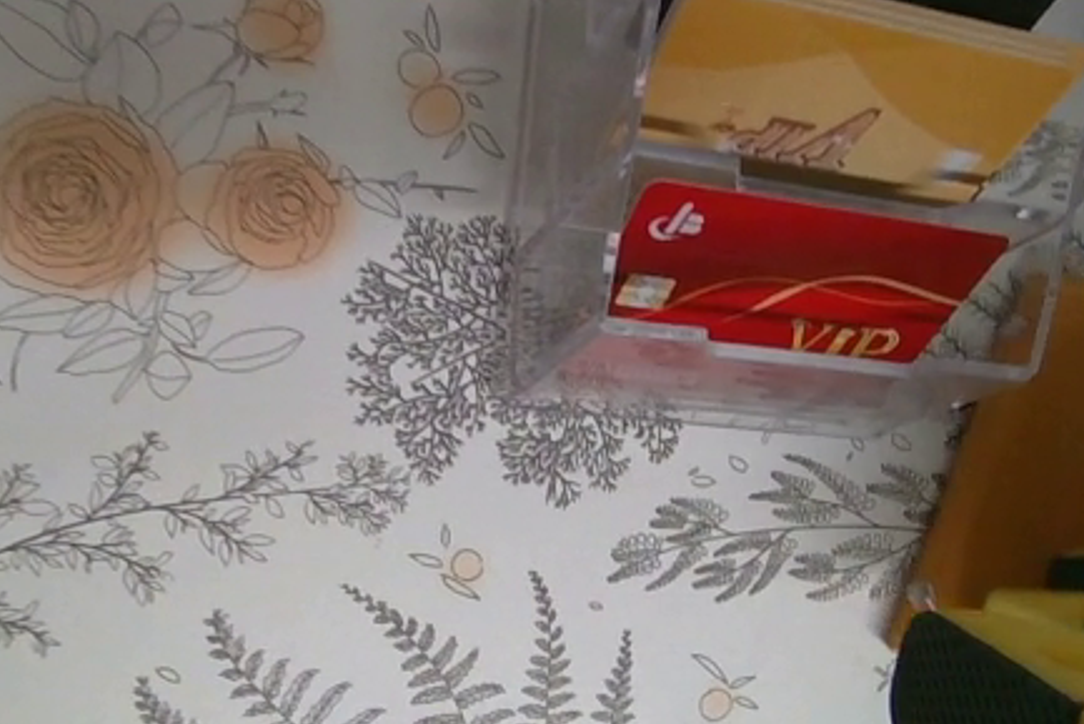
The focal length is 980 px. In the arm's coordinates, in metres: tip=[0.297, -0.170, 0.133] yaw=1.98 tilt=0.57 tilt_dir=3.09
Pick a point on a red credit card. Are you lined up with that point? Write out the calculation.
Red credit card: pixel (744, 266)
Going straight down, the gripper lands at: (262, 495)
Error right in the image ≈ 0.093 m
Error up in the image ≈ 0.047 m
Image right, in the arm's axes = (cos(yaw), sin(yaw)) = (cos(1.98), sin(1.98)) = (-0.398, 0.917)
Image up, in the arm's axes = (-sin(yaw), cos(yaw)) = (-0.917, -0.398)
Move = error right · image right + error up · image up = 0.093 · (-0.398, 0.917) + 0.047 · (-0.917, -0.398) = (-0.080, 0.067) m
Target = tip + move = (0.297, -0.170) + (-0.080, 0.067) = (0.217, -0.103) m
Distance to move = √((-0.080)² + 0.067²) = 0.104 m
Lined up (within 0.02 m)? 0.104 ≥ 0.02, so no
